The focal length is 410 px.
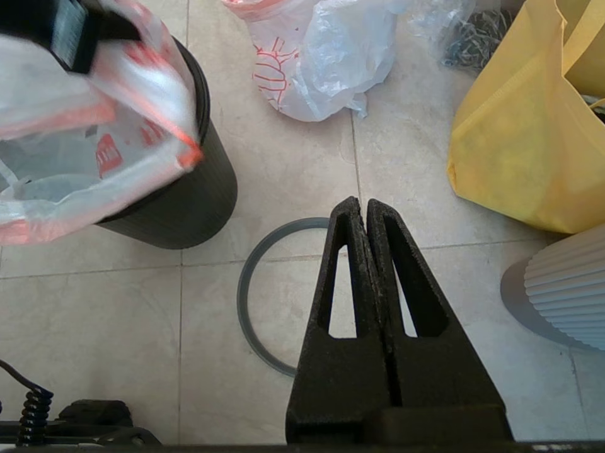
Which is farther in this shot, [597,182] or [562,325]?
[562,325]

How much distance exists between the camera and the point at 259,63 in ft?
2.13

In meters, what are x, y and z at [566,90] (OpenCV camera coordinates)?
(0.253, -0.131, 0.366)

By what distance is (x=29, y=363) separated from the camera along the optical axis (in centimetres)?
65.4

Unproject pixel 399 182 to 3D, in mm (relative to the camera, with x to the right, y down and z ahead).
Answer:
(167, -74, 681)

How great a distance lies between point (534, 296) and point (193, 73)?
20.25 inches

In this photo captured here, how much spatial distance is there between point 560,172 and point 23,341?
81.2cm

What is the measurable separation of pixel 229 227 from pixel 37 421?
371mm

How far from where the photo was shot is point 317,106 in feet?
2.08

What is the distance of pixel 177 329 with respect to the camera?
0.65 m

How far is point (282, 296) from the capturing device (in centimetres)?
65.3

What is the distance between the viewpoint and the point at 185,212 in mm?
535

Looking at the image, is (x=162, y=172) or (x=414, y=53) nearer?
(x=162, y=172)

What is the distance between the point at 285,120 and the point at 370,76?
0.576 ft

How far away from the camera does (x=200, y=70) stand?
1.549 ft

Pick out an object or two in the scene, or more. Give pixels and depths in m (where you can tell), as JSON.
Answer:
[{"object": "new bag", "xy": [54, 189], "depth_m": 0.451}, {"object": "grey hoop", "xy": [250, 296]}, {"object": "black bin", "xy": [179, 202], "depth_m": 0.499}]

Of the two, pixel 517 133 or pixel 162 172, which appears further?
pixel 517 133

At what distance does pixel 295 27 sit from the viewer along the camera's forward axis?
0.57 meters
